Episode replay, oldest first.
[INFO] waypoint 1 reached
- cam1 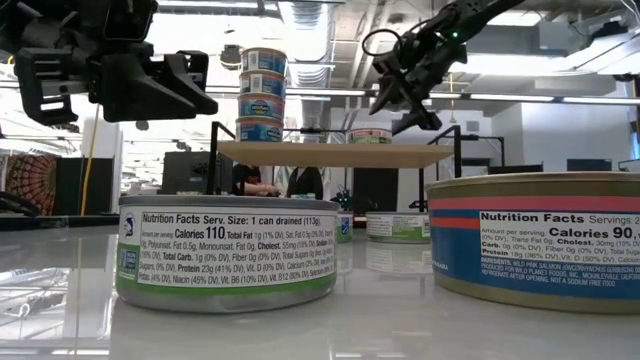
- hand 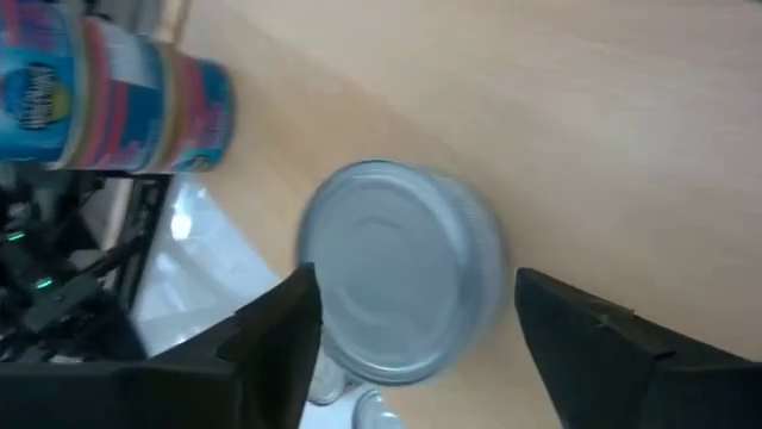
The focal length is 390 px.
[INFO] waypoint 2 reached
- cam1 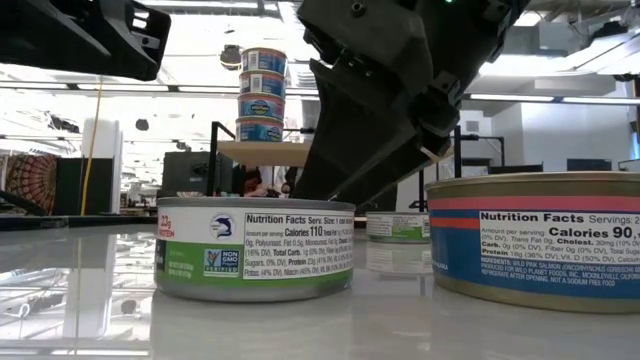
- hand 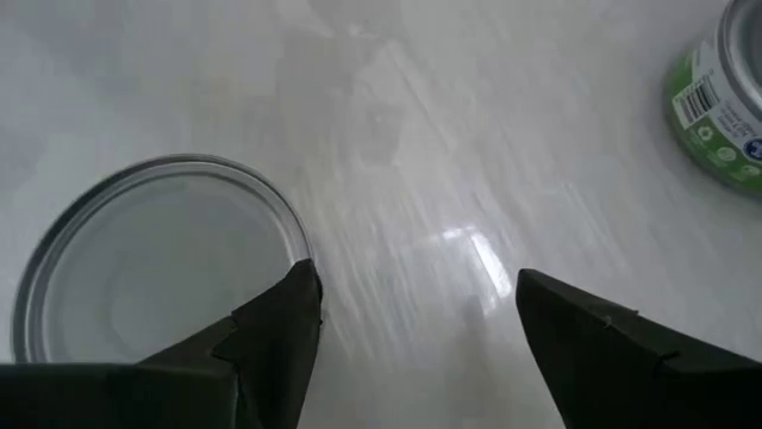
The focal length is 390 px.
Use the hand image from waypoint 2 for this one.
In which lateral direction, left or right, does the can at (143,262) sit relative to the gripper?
Left
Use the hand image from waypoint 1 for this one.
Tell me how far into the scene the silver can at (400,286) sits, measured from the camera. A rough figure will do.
5 inches
